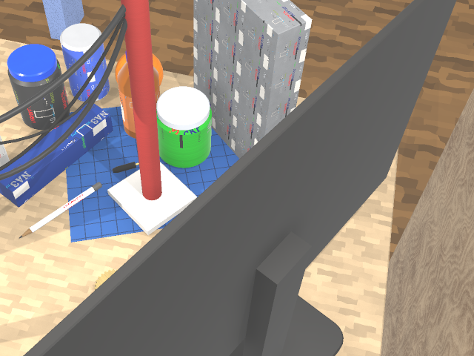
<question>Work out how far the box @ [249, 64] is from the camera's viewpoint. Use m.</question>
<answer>Depth: 0.87 m.</answer>
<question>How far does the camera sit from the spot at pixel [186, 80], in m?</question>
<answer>It's roughly 1.14 m from the lens.</answer>
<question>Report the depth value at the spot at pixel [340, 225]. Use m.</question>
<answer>About 0.81 m from the camera.</answer>
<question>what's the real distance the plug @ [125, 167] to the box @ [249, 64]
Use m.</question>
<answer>They're about 0.27 m apart.</answer>
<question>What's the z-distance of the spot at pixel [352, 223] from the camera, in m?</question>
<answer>0.97 m.</answer>
